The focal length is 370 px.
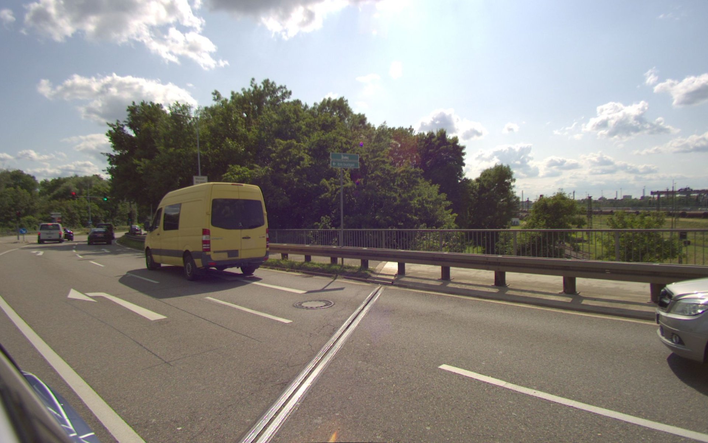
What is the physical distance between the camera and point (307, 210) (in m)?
21.1

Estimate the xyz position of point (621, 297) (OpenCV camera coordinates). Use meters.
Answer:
(4.89, 1.34, 6.60)

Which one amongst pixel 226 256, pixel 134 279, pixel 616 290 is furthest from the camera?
pixel 134 279

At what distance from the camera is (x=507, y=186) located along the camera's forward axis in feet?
213

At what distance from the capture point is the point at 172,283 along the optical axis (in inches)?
408

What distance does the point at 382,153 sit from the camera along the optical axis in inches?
955

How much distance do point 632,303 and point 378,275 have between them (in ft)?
18.4

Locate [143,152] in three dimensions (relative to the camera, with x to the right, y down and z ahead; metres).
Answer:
(-18.63, -5.99, 33.47)

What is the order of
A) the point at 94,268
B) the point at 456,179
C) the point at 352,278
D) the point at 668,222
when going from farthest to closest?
the point at 456,179, the point at 668,222, the point at 94,268, the point at 352,278

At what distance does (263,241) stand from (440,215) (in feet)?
74.7

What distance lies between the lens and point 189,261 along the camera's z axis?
32.9 feet

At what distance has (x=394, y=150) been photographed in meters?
57.4

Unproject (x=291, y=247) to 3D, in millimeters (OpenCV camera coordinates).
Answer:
(-2071, 968, 13428)

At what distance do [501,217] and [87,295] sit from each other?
61281mm

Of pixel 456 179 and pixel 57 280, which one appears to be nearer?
pixel 57 280

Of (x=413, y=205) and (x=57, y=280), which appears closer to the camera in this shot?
(x=57, y=280)

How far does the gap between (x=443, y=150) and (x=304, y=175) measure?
1329 inches

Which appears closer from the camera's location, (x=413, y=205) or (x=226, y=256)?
(x=226, y=256)

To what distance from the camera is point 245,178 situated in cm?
2108

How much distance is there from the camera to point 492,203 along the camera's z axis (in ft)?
217

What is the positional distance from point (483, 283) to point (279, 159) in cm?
1566

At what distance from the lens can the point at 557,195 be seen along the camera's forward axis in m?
37.5

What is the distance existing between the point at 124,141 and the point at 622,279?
41493 mm
